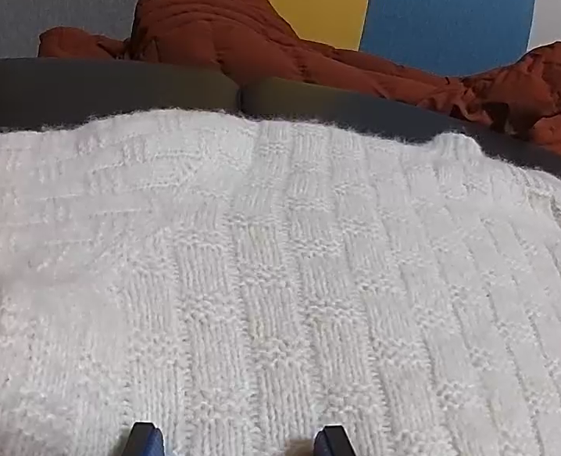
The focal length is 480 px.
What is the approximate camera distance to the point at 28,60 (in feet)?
1.229

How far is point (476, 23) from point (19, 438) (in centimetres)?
105.2

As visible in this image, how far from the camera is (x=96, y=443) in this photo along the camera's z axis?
0.105 m

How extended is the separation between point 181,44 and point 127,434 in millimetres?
557

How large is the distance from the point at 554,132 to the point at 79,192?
0.584 metres

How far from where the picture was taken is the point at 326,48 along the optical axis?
0.832m

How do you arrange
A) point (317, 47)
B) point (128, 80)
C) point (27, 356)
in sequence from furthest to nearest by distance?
point (317, 47)
point (128, 80)
point (27, 356)

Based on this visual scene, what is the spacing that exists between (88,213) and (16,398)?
0.089 metres

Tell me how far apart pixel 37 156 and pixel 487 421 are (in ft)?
0.714

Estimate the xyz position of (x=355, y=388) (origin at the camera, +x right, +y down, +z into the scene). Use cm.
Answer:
(2.3, 4.7, 13.7)

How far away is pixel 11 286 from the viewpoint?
138 millimetres

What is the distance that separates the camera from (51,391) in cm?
11.2

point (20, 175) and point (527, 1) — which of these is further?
point (527, 1)

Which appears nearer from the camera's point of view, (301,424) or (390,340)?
(301,424)

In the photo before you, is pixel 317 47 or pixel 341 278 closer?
pixel 341 278

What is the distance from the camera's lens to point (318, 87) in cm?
41.8

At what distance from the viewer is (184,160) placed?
22.2 cm

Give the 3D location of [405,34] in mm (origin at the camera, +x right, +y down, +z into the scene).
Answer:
(255, -396, 892)

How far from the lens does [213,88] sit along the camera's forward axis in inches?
14.75

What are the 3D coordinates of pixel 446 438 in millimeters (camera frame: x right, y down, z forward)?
(51, 60, 126)

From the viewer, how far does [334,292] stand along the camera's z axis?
0.560 ft

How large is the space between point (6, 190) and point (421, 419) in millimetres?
185

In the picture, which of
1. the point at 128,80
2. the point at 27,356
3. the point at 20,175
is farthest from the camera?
the point at 128,80
